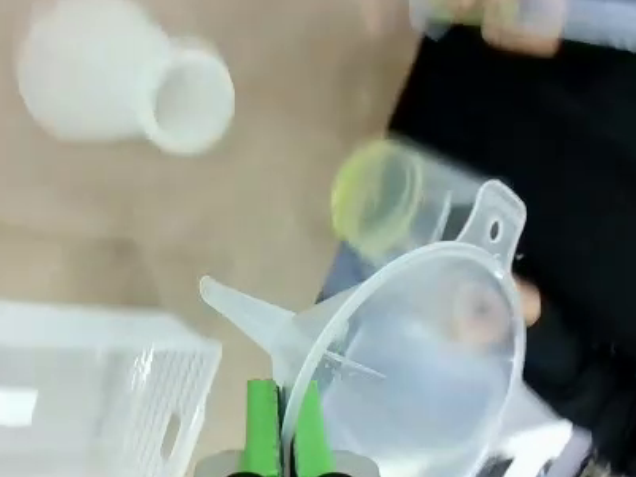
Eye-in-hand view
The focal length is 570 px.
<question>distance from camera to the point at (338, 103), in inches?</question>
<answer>20.9 in from the camera.</answer>
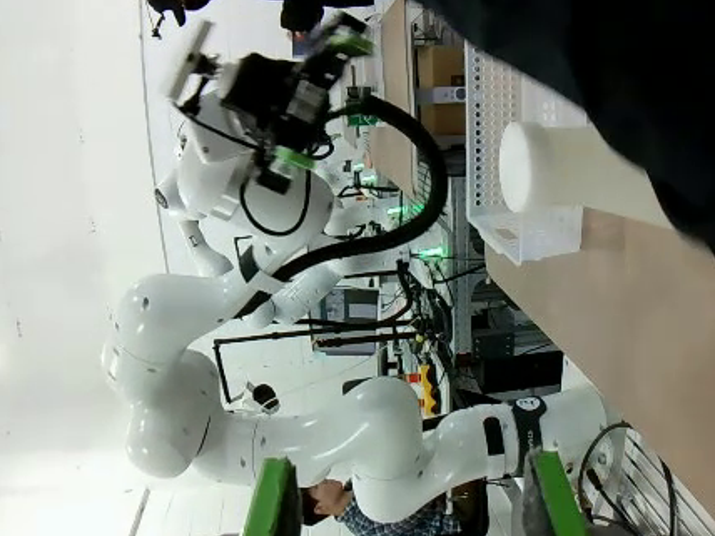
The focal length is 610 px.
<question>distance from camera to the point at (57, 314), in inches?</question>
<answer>191.8 in from the camera.</answer>
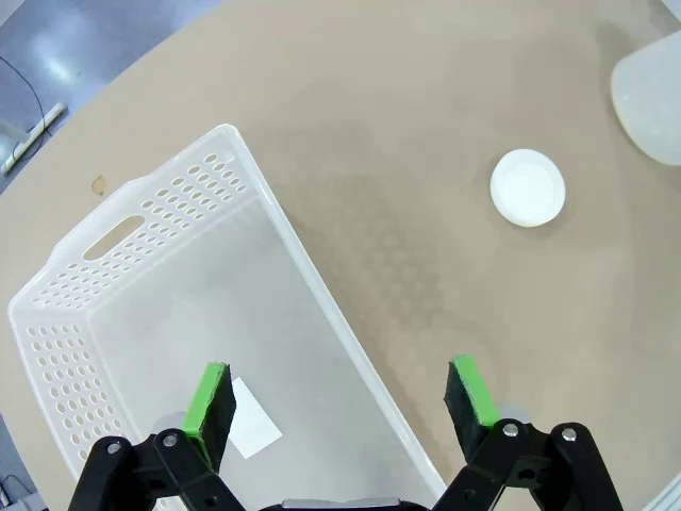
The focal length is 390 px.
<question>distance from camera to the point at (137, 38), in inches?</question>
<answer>50.1 in from the camera.</answer>
